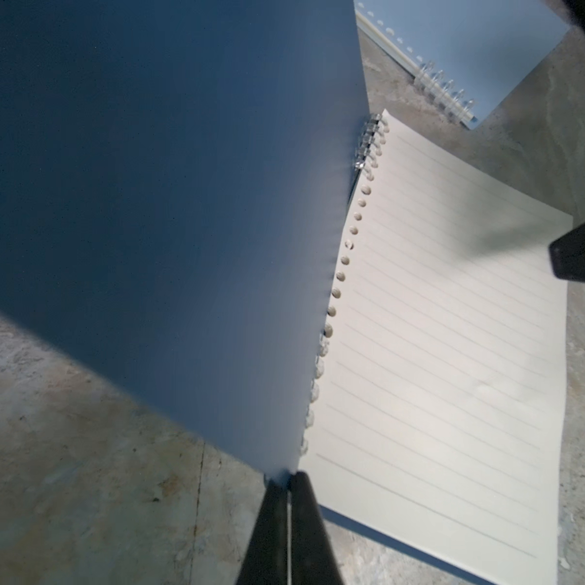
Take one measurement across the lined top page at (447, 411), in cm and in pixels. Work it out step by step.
True span ~ 20.9 cm
Edge pixels: (422, 551), (491, 177)
Span in the image = sqrt((491 - 422)**2 + (551 - 177)**2) = 380 px
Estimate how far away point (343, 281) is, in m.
0.17
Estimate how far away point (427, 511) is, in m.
0.15
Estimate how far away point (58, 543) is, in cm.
11.9
